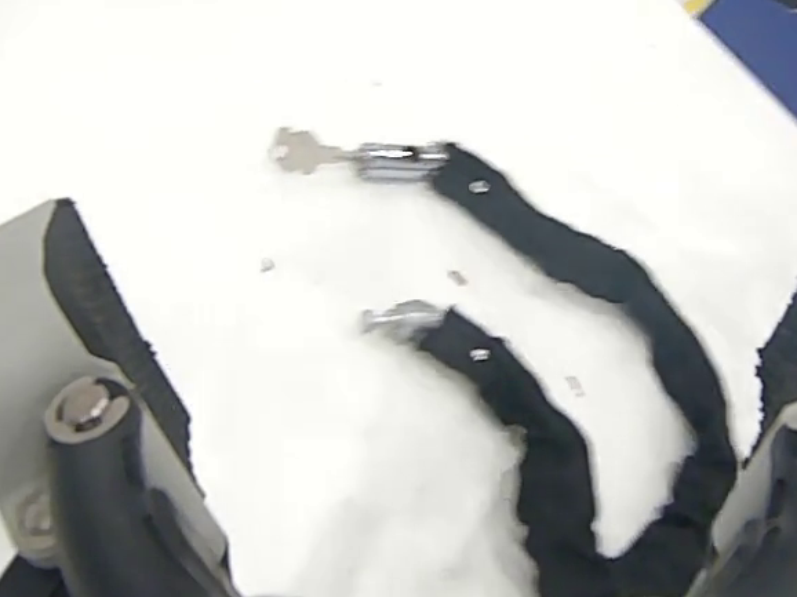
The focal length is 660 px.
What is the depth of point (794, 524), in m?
0.073
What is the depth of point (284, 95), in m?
0.352
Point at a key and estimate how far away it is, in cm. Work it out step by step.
Location: (297, 152)
Edges: (270, 147), (352, 158)
Span in pixels = √((352 - 270)² + (158 - 147)²) = 83 px
Physical span ≈ 4.2 cm
Depth = focal length × physical span / span in pixels = 660 × 4.2 / 83 = 33.4 cm
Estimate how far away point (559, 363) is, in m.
0.342
